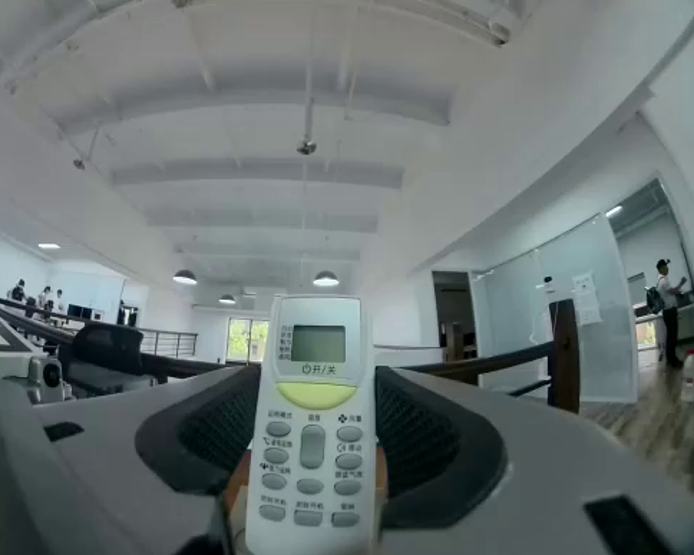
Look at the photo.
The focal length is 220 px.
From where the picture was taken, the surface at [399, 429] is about 8 centimetres away.
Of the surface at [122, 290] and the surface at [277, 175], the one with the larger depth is the surface at [122, 290].
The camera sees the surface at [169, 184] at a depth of 279 centimetres.
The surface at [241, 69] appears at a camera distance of 153 centimetres.
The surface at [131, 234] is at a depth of 311 centimetres.
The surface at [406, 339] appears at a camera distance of 374 centimetres.
